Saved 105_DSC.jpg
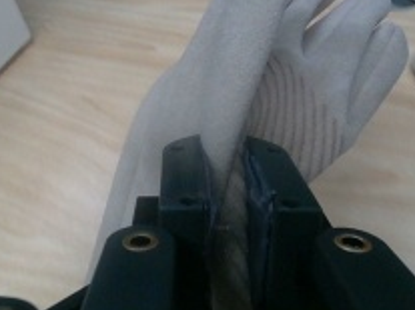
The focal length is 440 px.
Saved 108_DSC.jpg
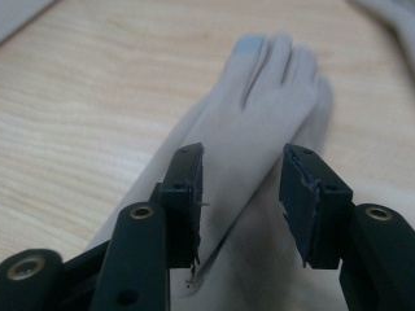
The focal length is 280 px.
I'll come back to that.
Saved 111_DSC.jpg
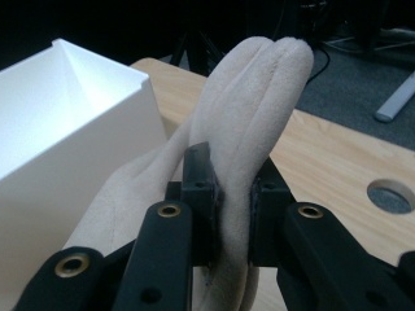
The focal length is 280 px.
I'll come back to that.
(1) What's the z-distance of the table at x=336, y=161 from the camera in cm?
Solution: 37.7
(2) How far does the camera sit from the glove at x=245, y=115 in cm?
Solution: 8.7
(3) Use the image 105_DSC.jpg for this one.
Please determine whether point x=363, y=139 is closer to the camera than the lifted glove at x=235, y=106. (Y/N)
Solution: N
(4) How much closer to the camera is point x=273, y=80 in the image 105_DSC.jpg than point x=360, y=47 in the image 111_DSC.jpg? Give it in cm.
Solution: 158.4
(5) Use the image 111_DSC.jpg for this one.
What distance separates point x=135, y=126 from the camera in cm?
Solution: 30.3
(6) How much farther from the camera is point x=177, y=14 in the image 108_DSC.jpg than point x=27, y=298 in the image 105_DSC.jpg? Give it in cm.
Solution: 4.7
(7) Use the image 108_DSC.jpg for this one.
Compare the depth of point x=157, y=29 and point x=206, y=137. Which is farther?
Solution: point x=157, y=29
